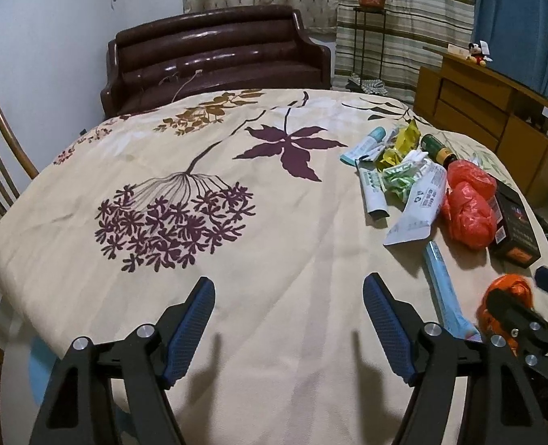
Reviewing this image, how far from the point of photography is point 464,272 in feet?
0.488

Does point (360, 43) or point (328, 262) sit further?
point (360, 43)

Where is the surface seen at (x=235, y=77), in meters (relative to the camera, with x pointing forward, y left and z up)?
(1.675, 0.315, 1.115)

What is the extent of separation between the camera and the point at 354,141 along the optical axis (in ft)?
0.941

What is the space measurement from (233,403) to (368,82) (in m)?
2.483

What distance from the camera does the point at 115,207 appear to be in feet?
0.726

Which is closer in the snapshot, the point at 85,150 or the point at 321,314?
the point at 321,314

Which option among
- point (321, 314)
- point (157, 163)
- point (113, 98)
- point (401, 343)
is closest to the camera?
point (401, 343)

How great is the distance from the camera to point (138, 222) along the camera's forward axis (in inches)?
8.05

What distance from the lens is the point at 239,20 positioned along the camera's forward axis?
179.2 centimetres

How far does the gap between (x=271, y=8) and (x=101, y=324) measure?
2.728 metres

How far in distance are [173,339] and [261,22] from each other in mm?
2670

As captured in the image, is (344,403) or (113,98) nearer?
(344,403)

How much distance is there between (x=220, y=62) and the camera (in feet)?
6.060

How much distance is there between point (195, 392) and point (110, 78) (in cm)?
236.0

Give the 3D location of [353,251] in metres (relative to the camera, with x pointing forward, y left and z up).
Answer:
(0.173, -0.058, -0.021)

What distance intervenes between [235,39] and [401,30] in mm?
1599

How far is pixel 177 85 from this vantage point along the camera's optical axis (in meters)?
1.650

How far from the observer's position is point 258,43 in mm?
1966

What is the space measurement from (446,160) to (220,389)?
312 millimetres

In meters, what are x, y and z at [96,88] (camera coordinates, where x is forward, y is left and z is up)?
(1.551, 1.615, 1.176)

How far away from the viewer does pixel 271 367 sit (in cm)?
12.0

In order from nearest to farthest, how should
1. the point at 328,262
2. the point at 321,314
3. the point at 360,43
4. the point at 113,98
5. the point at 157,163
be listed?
1. the point at 321,314
2. the point at 328,262
3. the point at 157,163
4. the point at 113,98
5. the point at 360,43
